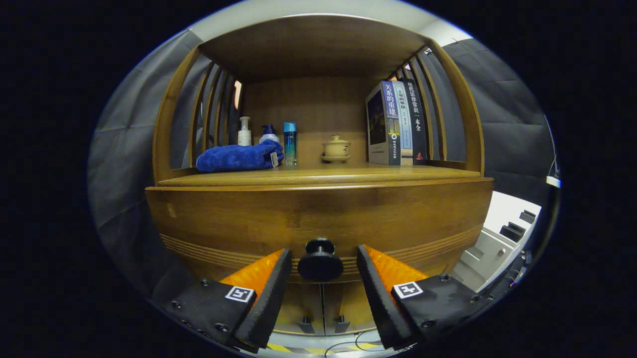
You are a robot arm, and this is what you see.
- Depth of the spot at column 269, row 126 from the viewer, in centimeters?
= 46.1
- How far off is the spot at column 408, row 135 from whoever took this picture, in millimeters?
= 335
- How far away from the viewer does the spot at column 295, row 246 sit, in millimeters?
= 168
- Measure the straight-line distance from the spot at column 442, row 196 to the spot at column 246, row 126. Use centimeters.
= 55.4
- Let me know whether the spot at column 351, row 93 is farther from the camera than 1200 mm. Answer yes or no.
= no
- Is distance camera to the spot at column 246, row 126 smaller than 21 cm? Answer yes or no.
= no
